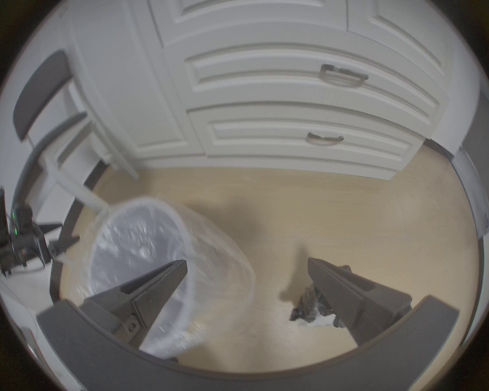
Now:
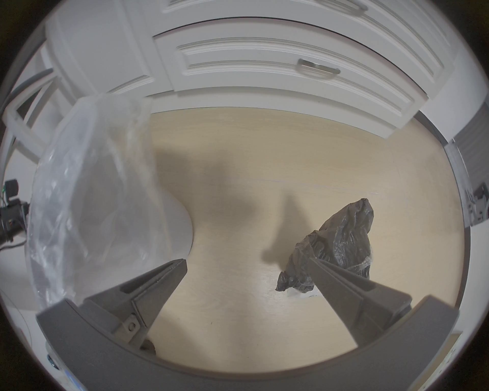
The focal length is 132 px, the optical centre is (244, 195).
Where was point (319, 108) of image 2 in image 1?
[327, 166]
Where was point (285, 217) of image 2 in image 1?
[298, 265]
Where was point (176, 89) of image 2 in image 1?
[207, 153]
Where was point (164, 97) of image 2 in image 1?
[196, 156]
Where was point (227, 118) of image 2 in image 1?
[250, 178]
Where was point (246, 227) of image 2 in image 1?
[267, 273]
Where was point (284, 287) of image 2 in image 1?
[295, 318]
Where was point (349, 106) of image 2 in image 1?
[353, 161]
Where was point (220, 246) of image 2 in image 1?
[247, 287]
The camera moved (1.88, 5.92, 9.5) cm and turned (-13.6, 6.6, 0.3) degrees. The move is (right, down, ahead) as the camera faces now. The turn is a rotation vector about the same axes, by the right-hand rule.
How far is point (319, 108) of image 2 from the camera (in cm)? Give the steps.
Match in image 1: (327, 166)
Lens distortion: too large to triangulate
Estimated depth ≈ 33.4 cm
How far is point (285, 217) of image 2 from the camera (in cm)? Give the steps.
Match in image 1: (298, 265)
Lens distortion: too large to triangulate
Estimated depth ≈ 27.1 cm
